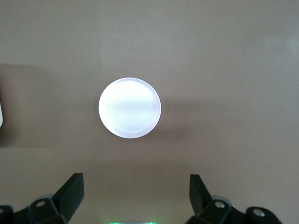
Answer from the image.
(1) Where do I need to move, side to side and up and down, to be pointing at the pink plate at pixel (130, 107) in millimetres?
Solution: left: 48 mm, then up: 30 mm
(2) How far must the end effector move forward until its tips are level with the pink plate at pixel (130, 107) in millimetres?
Solution: 397 mm
